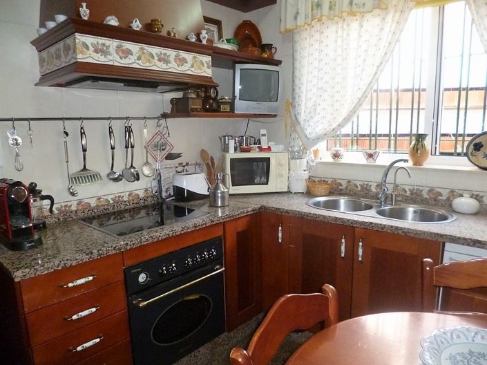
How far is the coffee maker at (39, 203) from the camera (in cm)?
173.2
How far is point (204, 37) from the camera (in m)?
1.868
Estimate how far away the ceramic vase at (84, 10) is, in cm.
142.0
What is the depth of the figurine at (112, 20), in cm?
150.7
